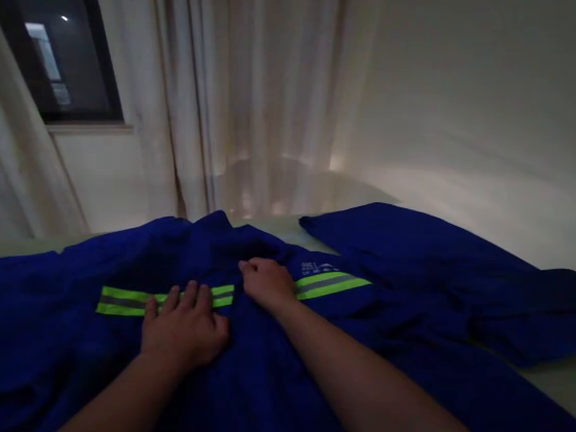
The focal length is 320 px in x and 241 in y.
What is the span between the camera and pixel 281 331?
41.0 centimetres

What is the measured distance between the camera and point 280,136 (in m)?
1.433

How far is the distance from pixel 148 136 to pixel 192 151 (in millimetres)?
175

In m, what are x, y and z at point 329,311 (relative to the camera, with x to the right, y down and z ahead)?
(0.061, 0.183, 0.457)

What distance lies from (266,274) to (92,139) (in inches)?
48.45

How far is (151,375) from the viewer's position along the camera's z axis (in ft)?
0.965

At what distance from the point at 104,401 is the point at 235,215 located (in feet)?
4.716

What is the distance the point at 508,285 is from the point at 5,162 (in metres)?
1.429

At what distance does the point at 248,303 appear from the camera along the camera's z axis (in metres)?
0.459

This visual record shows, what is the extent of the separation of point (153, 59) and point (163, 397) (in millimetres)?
1238

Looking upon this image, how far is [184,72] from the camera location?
1.108 m

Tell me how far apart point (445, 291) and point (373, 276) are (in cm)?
10.4

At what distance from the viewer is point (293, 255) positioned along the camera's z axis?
1.913ft

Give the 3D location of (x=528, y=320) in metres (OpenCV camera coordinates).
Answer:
(0.325, 0.189, 0.442)

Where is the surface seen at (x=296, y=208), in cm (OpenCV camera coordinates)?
(4.1, -5.1, 165.3)

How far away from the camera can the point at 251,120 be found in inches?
53.94

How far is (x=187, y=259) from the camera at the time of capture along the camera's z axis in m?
0.510

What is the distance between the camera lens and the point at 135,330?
39.5 centimetres
